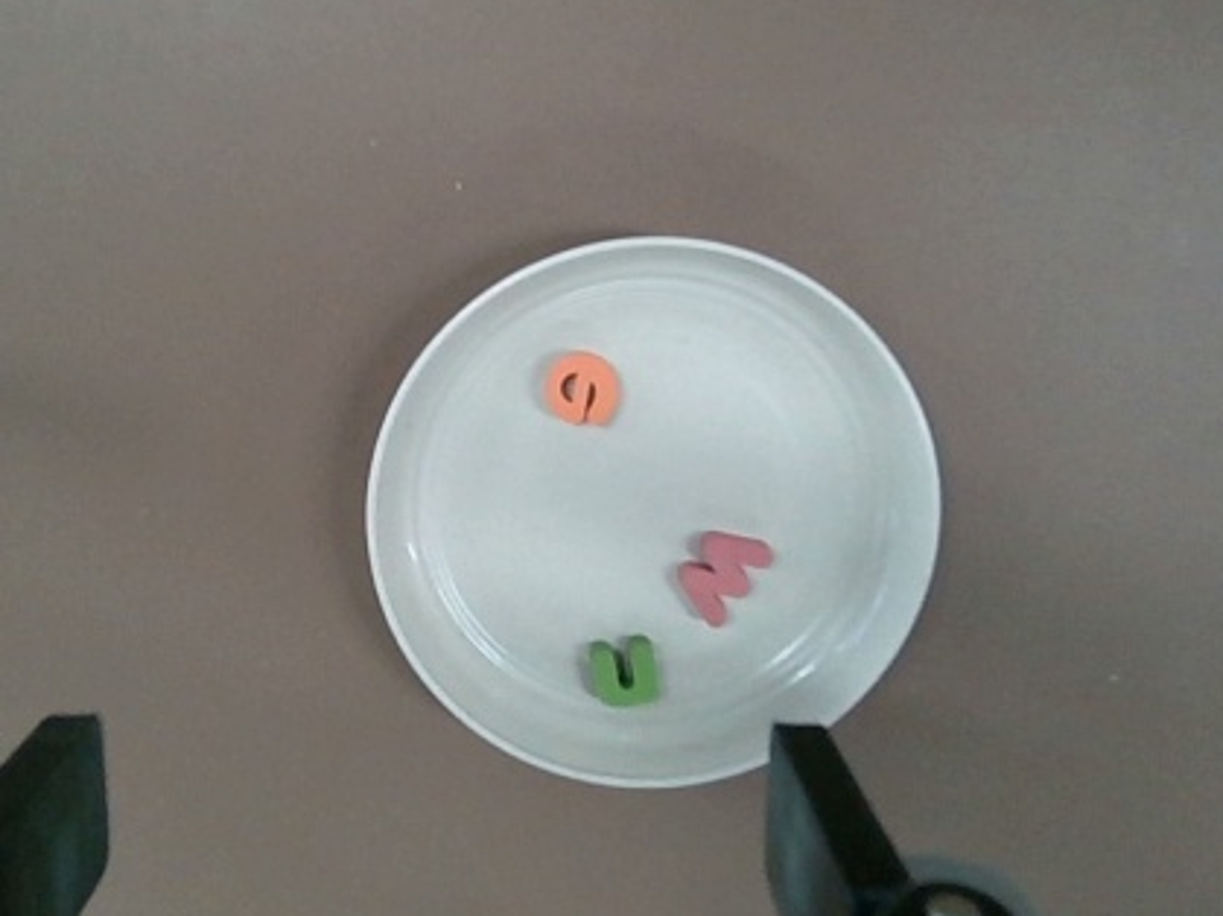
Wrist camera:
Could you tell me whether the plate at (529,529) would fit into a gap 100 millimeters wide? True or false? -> false
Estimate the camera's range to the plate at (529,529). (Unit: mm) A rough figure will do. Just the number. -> 411
